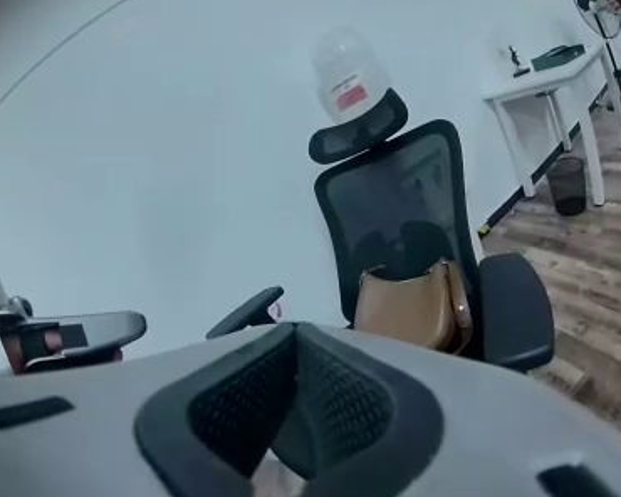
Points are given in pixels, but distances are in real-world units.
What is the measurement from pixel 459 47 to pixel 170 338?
234.2cm

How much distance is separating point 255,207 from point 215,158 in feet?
0.950

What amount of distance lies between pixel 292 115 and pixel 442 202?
2.534 feet

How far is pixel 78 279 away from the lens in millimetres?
1027

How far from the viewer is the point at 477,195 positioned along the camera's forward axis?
1.395m

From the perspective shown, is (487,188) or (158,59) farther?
(487,188)

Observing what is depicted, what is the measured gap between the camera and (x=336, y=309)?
136.0cm

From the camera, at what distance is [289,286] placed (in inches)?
50.07

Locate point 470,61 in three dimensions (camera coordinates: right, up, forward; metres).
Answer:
(1.020, 1.098, 1.161)

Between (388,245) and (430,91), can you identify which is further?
(430,91)

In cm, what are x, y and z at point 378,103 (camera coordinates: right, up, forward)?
(21.8, 44.1, 69.2)

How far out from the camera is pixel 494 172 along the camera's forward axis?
4.542ft

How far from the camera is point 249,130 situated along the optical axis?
1.034m

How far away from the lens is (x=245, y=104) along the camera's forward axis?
99.8cm

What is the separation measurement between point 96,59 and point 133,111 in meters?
0.365

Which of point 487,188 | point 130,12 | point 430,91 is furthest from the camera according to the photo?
point 487,188

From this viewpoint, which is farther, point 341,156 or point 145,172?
point 145,172

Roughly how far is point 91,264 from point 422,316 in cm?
141.9

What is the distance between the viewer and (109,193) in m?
0.964

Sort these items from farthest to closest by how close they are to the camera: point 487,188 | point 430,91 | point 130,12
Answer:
point 487,188, point 430,91, point 130,12

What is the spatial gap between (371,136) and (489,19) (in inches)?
63.73

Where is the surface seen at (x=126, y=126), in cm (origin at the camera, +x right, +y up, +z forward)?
(-84.0, 52.7, 89.9)

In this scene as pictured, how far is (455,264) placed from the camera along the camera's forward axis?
0.626 m
